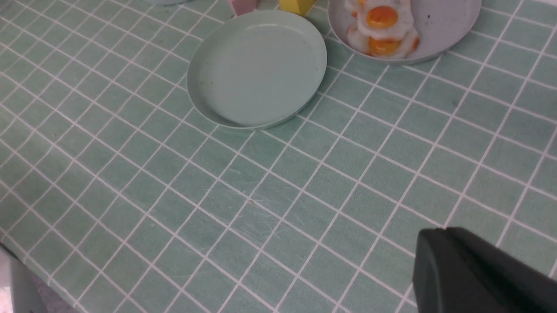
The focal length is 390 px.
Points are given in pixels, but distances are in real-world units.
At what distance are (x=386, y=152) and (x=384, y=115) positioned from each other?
0.050m

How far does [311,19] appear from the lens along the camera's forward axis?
1.816 feet

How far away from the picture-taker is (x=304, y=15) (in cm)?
55.7

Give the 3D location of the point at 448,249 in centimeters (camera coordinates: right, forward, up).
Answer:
(3.9, 9.6, -2.1)

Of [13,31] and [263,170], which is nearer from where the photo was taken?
[263,170]

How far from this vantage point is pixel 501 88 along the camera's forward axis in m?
0.446

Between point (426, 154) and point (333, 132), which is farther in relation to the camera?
point (333, 132)

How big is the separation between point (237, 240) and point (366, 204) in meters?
0.146

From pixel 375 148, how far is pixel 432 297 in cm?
37.1

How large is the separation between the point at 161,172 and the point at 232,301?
0.189 meters

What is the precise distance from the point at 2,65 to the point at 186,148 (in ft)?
1.360

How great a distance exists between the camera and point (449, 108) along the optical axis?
449 millimetres

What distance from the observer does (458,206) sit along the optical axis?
39.9 cm

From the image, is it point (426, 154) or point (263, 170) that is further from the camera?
point (263, 170)

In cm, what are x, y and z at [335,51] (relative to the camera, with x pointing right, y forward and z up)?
(6.5, 52.1, 14.8)

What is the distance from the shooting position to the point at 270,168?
465 mm

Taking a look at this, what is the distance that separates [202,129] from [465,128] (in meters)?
0.315

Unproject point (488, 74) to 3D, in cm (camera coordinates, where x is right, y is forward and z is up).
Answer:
(23.2, 45.8, 10.4)

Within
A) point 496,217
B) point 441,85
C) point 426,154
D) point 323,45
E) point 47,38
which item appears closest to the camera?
point 496,217

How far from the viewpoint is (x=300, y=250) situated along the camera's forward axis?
414 mm

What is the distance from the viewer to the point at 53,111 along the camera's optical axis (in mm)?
590

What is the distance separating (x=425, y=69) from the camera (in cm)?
47.9

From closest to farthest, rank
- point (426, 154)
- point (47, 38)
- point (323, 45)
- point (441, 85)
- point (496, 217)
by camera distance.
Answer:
point (496, 217) < point (426, 154) < point (441, 85) < point (323, 45) < point (47, 38)
